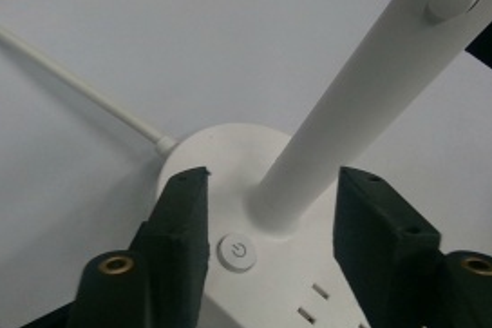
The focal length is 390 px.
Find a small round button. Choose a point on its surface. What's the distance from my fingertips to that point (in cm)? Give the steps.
Where the fingertips would meet: at (270, 200), depth ~ 11.4 cm
Small round button: at (236, 250), depth ~ 15.5 cm
Forward = object depth - fingertip depth = 15.5 - 11.4 = 4.1 cm
Right of the fingertips ~ -1.0 cm
Down from the fingertips ~ 2.3 cm
Straight-line distance = sqrt(forward**2 + right**2 + down**2) = sqrt(4.1**2 + (-1.0)**2 + 2.3**2) = 4.8 cm
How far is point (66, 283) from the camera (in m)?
0.158
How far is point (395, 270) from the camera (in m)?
0.073
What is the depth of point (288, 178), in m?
0.145
